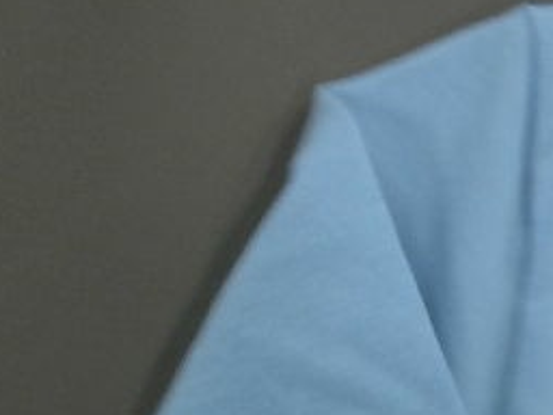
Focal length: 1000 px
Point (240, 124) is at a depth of 8.4 inches.
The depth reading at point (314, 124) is 8.4 inches.
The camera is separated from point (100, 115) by 8.4 inches.
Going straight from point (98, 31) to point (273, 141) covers 1.7 inches.
